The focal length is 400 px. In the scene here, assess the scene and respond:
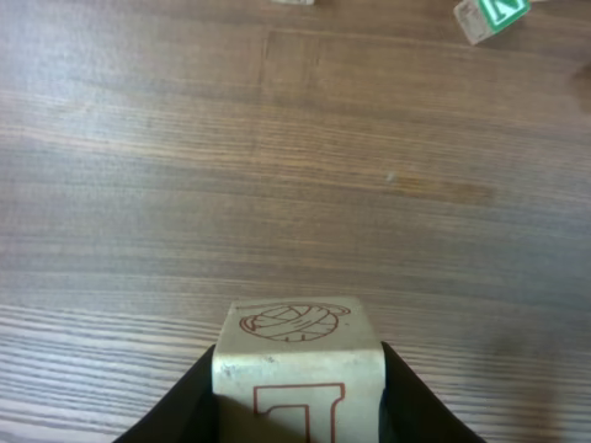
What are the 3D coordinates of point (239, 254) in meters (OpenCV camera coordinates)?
(-0.042, 0.025, 0.304)

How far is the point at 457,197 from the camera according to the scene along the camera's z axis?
0.305 meters

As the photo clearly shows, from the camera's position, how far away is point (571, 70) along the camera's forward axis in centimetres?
29.5

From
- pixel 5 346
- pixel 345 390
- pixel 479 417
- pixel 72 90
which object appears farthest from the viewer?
pixel 479 417

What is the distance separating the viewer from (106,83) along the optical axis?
0.919 ft

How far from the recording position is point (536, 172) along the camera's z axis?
306 millimetres

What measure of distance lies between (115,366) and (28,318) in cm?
7.4

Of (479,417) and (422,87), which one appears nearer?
(422,87)

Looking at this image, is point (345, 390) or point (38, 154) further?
point (38, 154)

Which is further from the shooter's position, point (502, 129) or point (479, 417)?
point (479, 417)

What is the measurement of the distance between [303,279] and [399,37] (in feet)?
0.630

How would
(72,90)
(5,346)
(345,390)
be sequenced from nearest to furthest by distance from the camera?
(345,390), (72,90), (5,346)

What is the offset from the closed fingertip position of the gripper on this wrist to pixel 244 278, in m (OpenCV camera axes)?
(-0.040, 0.010, 0.212)

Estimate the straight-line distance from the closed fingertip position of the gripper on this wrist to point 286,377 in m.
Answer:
0.026

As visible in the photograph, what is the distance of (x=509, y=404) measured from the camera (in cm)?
33.7

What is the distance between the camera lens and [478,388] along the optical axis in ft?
1.092

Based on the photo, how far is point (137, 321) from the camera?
12.15 inches

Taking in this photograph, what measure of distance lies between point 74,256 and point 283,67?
207mm

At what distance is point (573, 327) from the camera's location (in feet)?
1.077

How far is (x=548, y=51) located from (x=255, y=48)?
0.217m

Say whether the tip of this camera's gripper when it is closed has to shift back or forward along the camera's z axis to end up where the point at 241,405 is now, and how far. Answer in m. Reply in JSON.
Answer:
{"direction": "back", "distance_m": 0.024}

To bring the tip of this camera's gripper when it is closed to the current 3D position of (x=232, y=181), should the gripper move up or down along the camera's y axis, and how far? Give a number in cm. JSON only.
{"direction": "up", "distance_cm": 6.3}

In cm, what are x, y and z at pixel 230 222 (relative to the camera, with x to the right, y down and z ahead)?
(-4.8, 0.0, 30.0)

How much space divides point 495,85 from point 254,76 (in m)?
0.179

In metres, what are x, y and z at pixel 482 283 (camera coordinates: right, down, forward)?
(0.150, 0.050, 0.317)

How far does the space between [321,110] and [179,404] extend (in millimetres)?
254

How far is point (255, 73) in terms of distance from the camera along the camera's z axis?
0.932 ft
